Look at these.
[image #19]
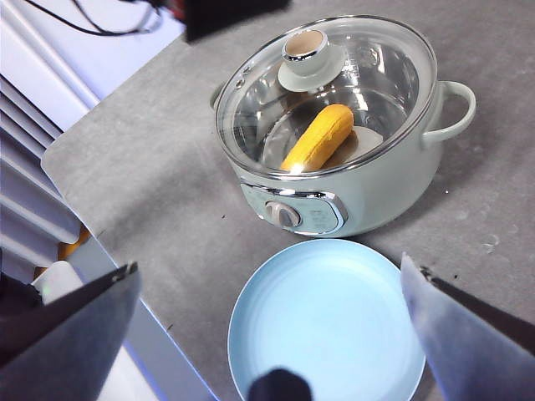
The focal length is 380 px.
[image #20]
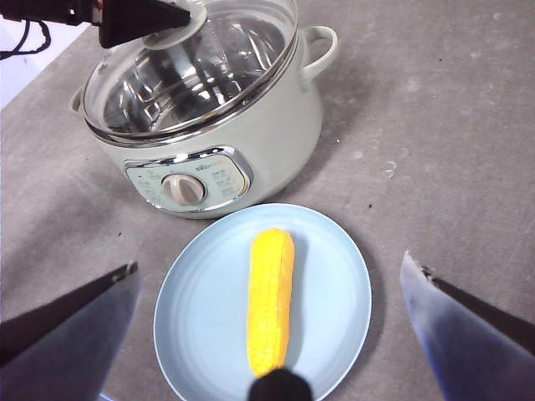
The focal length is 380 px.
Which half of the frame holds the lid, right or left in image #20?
left
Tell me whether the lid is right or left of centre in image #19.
right
